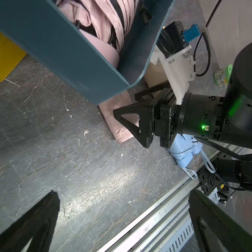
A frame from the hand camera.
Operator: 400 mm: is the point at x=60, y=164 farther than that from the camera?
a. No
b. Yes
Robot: a.
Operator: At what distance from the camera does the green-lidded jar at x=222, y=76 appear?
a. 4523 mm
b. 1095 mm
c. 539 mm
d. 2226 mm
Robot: c.
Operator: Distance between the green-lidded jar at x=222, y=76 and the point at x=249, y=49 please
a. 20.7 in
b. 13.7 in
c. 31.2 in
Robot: a.
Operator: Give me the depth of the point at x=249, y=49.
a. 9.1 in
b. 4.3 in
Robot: b.
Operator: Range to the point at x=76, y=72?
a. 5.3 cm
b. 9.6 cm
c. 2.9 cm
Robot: b.
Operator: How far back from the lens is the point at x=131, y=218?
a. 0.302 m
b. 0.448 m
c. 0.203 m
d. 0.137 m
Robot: a.
